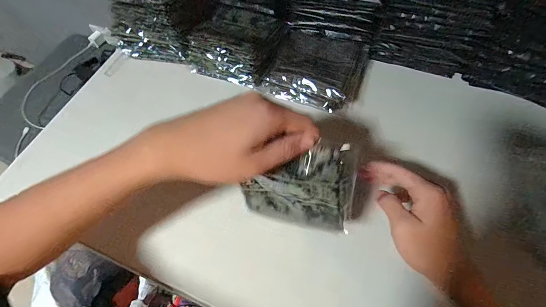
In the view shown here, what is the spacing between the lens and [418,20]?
0.425m

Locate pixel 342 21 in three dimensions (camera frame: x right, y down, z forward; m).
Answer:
(0.118, -0.224, 0.487)

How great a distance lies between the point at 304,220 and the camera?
1.056ft

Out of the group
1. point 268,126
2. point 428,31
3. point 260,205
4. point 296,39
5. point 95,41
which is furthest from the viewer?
point 95,41

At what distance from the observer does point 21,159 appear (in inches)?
17.94

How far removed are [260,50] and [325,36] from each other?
0.415 feet

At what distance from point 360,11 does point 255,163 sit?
1.165ft

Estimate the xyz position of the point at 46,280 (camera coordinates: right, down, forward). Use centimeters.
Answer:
(-47.7, 26.7, 60.3)

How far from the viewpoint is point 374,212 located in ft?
1.264

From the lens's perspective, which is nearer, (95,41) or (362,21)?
(362,21)

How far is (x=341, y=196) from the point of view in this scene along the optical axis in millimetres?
285

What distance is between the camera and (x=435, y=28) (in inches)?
16.74

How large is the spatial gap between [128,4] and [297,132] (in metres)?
0.390

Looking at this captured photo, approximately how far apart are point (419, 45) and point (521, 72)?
15.4 cm

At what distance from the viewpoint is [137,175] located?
0.245 meters

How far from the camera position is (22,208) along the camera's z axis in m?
0.261

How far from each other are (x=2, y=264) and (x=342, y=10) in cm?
53.4

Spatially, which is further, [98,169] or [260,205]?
[260,205]

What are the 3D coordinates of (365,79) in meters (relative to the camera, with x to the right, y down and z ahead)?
(0.160, -0.128, 0.499)

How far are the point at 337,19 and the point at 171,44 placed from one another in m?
0.283

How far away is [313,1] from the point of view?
473 mm

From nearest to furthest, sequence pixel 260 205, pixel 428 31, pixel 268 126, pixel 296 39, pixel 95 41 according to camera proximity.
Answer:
pixel 268 126
pixel 260 205
pixel 428 31
pixel 296 39
pixel 95 41

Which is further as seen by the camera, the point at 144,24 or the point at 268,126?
the point at 144,24
